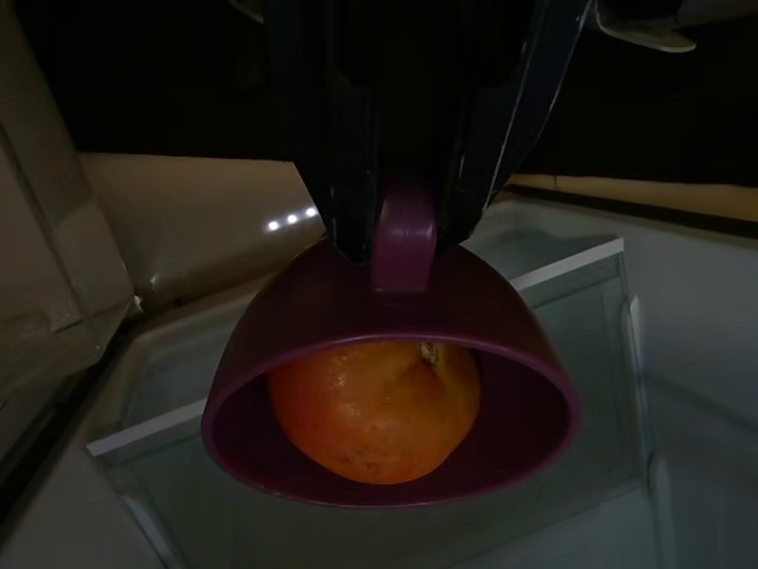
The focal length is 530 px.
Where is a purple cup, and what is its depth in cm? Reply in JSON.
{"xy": [325, 303], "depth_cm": 9.0}
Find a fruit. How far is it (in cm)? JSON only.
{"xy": [380, 411], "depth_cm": 11.0}
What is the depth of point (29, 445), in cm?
37.3
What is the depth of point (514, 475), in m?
0.126
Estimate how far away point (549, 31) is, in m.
0.061
